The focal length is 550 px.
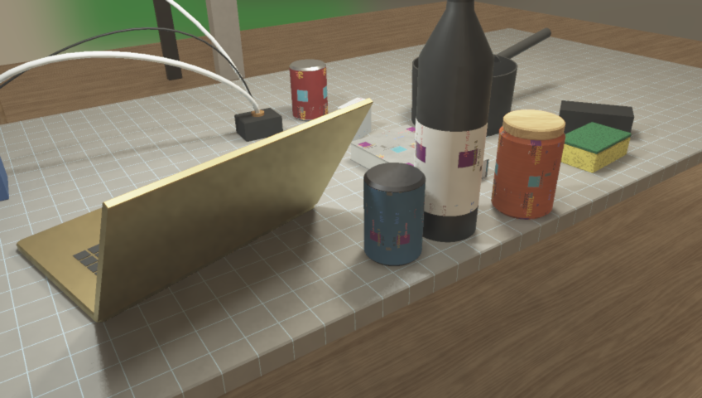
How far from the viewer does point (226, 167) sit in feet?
1.709

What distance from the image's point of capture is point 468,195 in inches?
27.19

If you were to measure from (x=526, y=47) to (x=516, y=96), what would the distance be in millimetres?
125

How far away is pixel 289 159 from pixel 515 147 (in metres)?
0.306

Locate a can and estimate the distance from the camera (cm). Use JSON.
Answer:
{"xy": [309, 89], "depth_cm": 108.1}

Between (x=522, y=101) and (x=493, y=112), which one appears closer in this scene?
(x=493, y=112)

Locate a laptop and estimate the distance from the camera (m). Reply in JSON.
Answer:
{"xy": [191, 216], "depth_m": 0.550}

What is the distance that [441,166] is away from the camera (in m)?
0.668

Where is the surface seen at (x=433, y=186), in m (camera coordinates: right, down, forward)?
(0.103, -0.016, 0.685)

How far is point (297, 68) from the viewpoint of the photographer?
1.067 metres

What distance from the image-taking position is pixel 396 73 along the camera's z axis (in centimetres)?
141.1

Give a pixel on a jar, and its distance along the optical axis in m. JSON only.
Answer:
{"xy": [527, 163], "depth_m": 0.719}

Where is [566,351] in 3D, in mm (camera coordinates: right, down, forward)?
(595, 419, 1508)

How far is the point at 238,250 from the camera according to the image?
709 mm

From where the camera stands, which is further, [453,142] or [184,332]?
[453,142]

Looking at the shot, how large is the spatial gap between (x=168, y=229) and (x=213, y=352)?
132 millimetres

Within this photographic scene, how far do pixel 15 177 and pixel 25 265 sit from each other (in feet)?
0.959

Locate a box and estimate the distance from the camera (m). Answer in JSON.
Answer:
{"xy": [596, 115], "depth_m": 0.999}

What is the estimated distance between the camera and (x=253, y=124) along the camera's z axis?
1.017 m

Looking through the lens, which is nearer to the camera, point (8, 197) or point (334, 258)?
point (334, 258)

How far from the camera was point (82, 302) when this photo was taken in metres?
0.604
